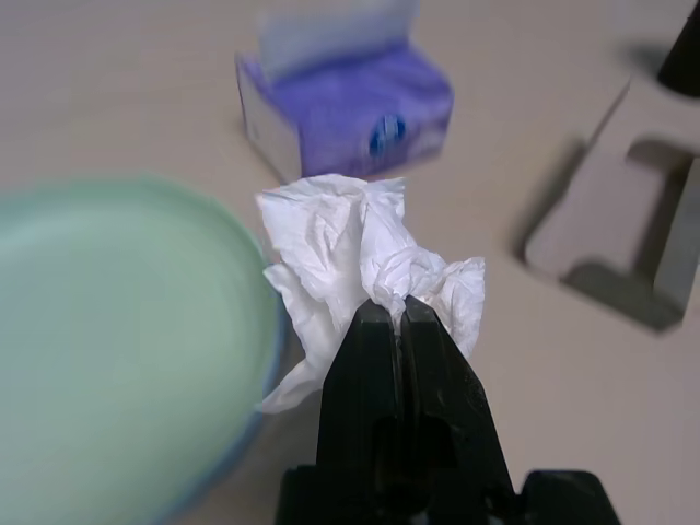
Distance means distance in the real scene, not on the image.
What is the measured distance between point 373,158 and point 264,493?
19.7 cm

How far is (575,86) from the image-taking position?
15.29 inches

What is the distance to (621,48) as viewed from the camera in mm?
442

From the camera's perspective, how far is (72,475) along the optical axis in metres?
0.164

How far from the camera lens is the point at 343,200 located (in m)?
0.147

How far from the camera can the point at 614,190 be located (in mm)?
297

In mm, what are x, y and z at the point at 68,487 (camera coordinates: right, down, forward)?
(-106, 83, 161)

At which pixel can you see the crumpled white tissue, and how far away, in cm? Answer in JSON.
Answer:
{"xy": [361, 257], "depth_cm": 12.7}

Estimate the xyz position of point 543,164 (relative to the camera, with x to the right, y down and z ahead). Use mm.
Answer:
(142, -74, 315)

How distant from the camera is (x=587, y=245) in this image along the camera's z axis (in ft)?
0.857

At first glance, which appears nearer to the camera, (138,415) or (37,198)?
(138,415)

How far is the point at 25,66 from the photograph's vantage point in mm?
377

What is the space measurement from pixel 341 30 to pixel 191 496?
0.243m

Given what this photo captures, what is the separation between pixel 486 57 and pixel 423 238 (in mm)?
258

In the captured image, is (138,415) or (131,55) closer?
(138,415)

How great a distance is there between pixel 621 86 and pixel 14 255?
0.486 m

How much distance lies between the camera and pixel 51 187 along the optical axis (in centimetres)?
23.6

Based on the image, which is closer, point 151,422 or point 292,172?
point 151,422
